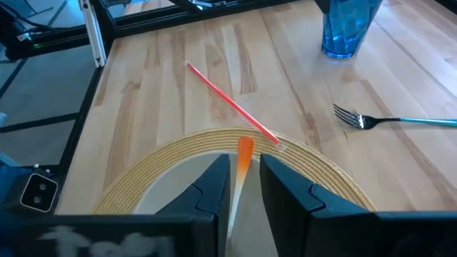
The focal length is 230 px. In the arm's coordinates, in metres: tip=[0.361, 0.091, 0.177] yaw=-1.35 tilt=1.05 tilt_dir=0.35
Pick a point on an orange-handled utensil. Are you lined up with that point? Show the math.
Orange-handled utensil: pixel (243, 158)
Where the gripper would land, going straight down: (273, 249)
Offset right in the image ≈ -0.019 m
Offset up in the image ≈ 0.075 m
Image right, in the arm's axes = (cos(yaw), sin(yaw)) = (cos(-1.35), sin(-1.35)) = (0.219, -0.976)
Image up, in the arm's axes = (-sin(yaw), cos(yaw)) = (0.976, 0.219)
Move = offset right × image right + offset up × image up = -0.019 × (0.219, -0.976) + 0.075 × (0.976, 0.219) = (0.069, 0.035) m
Target = tip + move = (0.361, 0.091) + (0.069, 0.035) = (0.430, 0.126) m
Length of the move = √(0.069² + 0.035²) = 0.077 m
Lined up (within 0.02 m)? 0.077 ≥ 0.02, so no
